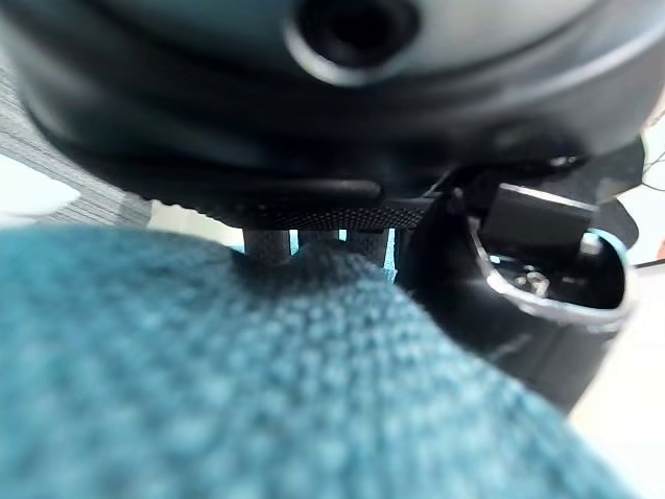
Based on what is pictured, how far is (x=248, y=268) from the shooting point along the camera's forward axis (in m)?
0.084

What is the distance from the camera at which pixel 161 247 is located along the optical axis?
0.253ft

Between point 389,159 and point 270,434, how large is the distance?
2.04 inches

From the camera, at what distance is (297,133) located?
57 mm

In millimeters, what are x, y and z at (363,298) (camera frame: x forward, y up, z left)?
(81, -12, -8)

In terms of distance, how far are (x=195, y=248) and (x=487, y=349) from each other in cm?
7.3

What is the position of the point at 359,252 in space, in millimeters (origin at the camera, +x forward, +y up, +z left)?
(115, -1, -10)

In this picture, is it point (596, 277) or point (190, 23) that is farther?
point (596, 277)

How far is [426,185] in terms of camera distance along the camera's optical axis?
7.0cm

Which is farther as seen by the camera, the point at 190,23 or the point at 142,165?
the point at 142,165

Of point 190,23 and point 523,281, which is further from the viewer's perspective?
point 523,281

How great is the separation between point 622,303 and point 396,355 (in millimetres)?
45

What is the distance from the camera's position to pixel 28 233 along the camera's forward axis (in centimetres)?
6.7

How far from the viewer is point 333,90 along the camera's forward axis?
0.049m

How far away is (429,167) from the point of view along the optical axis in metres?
0.064

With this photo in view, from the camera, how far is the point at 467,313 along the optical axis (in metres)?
0.068

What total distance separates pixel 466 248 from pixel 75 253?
0.079 m

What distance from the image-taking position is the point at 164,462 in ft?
0.136

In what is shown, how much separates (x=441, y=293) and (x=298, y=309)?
33mm

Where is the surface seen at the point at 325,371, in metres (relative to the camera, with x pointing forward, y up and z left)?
(0.059, -0.023, 0.001)

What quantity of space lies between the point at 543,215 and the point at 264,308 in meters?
0.062
